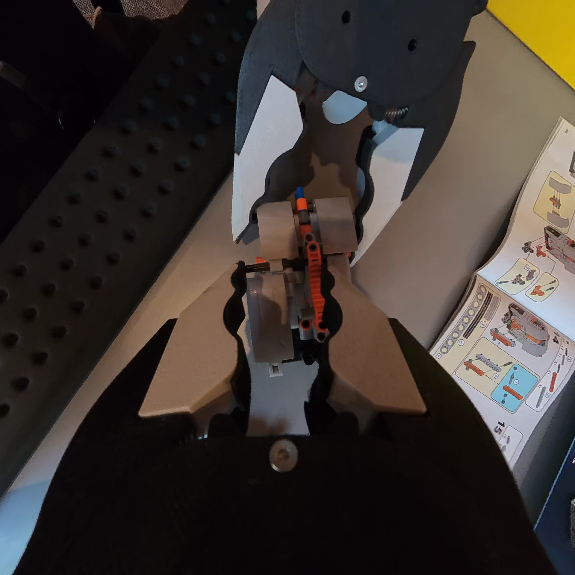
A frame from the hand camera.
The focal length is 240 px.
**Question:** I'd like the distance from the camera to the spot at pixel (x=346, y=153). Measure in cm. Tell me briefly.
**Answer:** Around 21.8 cm.

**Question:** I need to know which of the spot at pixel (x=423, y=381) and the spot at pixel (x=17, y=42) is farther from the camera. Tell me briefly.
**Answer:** The spot at pixel (x=17, y=42) is more distant.

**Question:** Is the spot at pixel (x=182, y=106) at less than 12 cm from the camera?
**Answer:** no

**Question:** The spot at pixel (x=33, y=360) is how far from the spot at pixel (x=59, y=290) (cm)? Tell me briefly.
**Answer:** 5.2 cm or so.

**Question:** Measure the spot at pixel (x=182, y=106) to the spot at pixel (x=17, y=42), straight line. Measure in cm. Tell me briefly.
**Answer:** That's roughly 9.9 cm.

